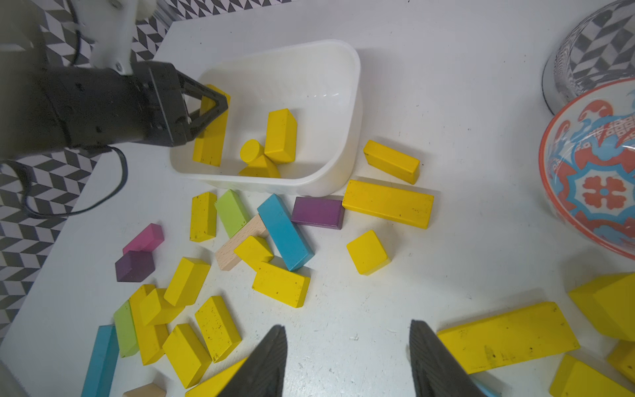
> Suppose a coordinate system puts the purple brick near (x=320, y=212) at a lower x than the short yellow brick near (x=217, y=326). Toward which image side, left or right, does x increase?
Left.
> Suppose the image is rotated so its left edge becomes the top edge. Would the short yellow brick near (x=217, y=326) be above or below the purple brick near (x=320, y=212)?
Above.
